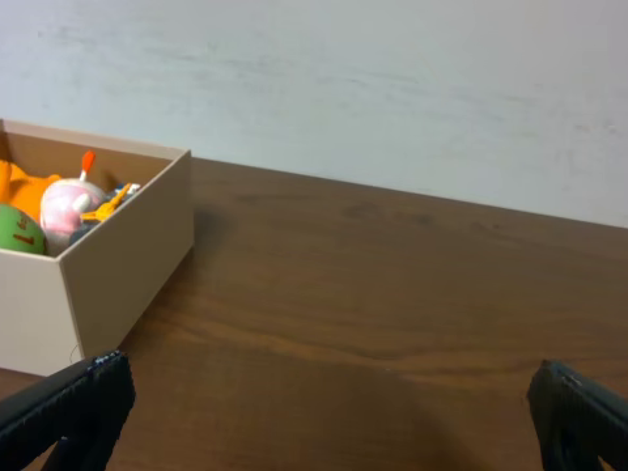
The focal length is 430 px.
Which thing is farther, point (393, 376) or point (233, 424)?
point (393, 376)

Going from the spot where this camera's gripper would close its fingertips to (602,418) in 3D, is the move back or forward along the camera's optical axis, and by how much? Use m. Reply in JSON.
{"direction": "back", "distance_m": 0.024}

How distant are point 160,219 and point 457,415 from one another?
0.27 meters

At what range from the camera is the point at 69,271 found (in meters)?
0.24

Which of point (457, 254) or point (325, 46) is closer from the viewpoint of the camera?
point (457, 254)

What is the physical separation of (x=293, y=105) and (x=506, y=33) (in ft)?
0.91

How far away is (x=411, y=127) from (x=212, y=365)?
407 millimetres

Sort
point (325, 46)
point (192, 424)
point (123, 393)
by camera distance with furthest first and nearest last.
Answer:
point (325, 46) → point (192, 424) → point (123, 393)

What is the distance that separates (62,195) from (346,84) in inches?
14.15

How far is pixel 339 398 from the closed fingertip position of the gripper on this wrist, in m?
0.22

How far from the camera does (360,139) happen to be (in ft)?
1.93

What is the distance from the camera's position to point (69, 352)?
0.894ft

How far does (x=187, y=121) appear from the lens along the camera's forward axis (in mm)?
612

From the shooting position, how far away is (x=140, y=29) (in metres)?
0.56

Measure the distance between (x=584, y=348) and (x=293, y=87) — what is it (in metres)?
0.45

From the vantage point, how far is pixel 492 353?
348 mm

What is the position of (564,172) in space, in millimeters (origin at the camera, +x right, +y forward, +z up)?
(343, 566, 87)

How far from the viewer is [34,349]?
0.28m

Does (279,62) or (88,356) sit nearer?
(88,356)

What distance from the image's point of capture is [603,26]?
47.5cm

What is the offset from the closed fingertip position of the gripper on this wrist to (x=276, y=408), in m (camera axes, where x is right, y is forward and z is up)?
(-0.028, 0.191, -0.082)

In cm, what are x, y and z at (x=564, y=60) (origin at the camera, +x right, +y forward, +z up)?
(30.3, 49.9, 21.1)

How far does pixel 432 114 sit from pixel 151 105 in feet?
1.29

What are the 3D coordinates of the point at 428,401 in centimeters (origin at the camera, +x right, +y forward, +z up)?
(8.2, 30.1, -11.8)

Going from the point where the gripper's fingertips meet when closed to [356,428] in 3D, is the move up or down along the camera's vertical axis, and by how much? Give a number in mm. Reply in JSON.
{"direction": "down", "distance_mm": 92}

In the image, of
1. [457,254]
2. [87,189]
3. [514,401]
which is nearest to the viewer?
[514,401]

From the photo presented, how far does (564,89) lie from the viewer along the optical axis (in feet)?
1.69
